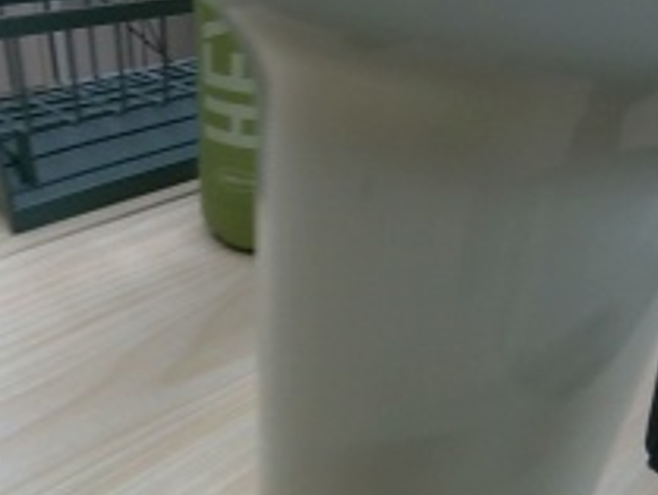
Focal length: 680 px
Does point (x=369, y=14) or point (x=225, y=133) sit farther from the camera? Reply in plain English.
Seen from the camera, of point (x=369, y=14) and point (x=225, y=133) the further one is point (x=225, y=133).

Could you work out the distance between the tumbler at (x=448, y=285) and point (x=376, y=241)? Reply in plain English.
The vector from the tumbler at (x=448, y=285) to point (x=376, y=241) has a length of 0.012 m.

Estimate depth: the tumbler at (x=448, y=285). Reply in plain English.
The tumbler at (x=448, y=285) appears at a camera distance of 0.100 m.

From where this photo was taken, how far away is point (x=555, y=250)? Reply in plain English.
The range from the camera to point (x=555, y=250) is 0.097 m.

From point (x=225, y=133), how far is point (x=316, y=184)? Reply in plain English.
The vector from point (x=225, y=133) to point (x=316, y=184) has a length of 0.200 m.

How far away from the viewer does point (x=376, y=241) sit? Reply in plain English.
From the lens, point (x=376, y=241) is about 0.102 m away.

Camera-to-point (x=571, y=133) range? Reply in plain English.
Point (x=571, y=133) appears at a camera distance of 0.087 m.

what is distance between point (x=369, y=14) and point (x=571, y=133)
Reply in plain English.
A straight line from point (x=369, y=14) to point (x=571, y=133) would be 0.029 m long.

